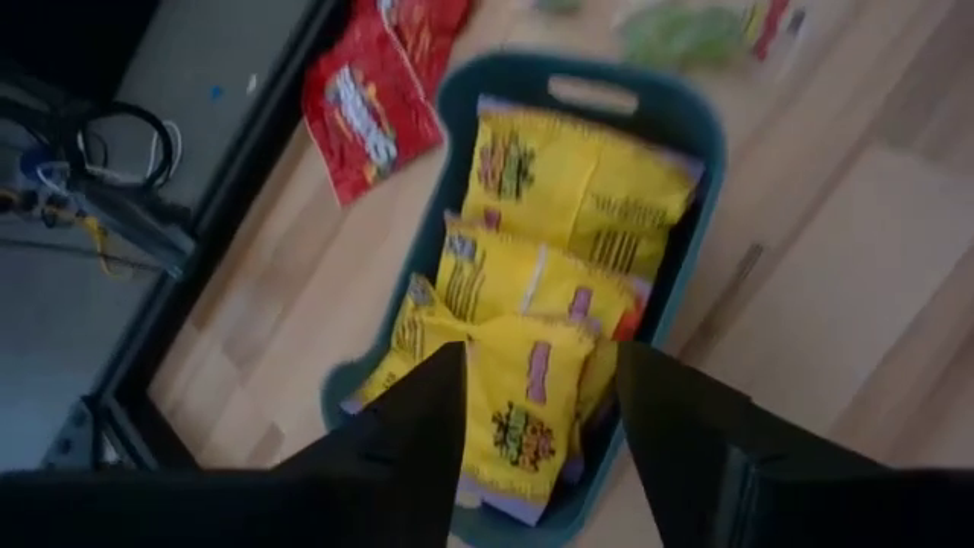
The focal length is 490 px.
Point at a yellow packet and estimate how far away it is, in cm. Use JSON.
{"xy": [528, 350], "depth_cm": 15.6}
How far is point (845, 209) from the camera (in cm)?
17.4
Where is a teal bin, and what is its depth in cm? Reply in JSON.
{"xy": [674, 121], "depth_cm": 15.3}
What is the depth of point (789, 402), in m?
0.17
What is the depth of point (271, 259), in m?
0.28
